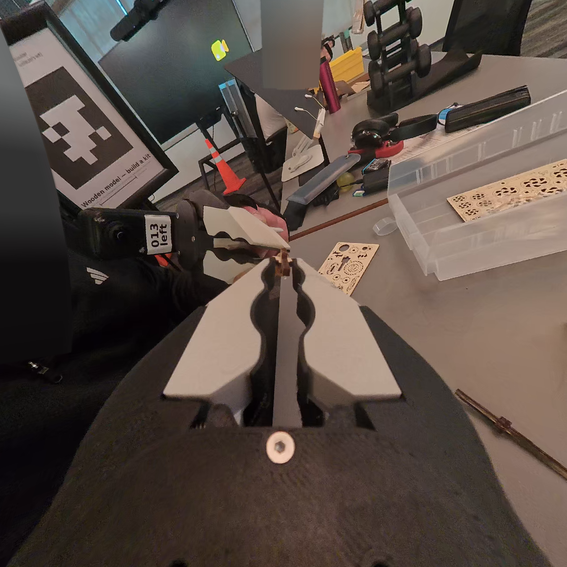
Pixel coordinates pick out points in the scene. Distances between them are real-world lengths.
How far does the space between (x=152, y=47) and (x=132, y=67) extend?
0.343m

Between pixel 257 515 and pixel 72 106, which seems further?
pixel 72 106

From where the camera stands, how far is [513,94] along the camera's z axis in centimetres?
51.0

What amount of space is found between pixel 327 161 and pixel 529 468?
847 mm

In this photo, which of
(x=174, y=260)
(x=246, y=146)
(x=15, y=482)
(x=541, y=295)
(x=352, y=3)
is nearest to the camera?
(x=15, y=482)

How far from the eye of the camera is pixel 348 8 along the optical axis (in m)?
3.485

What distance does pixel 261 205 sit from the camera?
0.905 ft

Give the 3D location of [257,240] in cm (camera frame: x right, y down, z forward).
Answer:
(-1.9, -3.1, 17.1)

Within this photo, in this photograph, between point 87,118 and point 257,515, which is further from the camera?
point 87,118

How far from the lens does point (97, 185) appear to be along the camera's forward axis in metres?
0.509

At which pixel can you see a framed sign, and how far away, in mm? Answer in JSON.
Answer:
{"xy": [83, 132], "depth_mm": 475}

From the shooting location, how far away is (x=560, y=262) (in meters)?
0.288

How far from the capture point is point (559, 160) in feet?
1.274

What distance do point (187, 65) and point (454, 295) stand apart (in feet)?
12.356

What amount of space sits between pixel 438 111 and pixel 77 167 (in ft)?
3.063

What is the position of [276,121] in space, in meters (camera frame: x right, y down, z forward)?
(-0.058, -1.295, 1.903)

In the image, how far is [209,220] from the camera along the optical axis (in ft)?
0.705

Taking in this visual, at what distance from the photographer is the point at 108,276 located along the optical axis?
12.17 inches

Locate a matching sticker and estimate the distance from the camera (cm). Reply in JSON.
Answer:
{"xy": [159, 234], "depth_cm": 24.8}
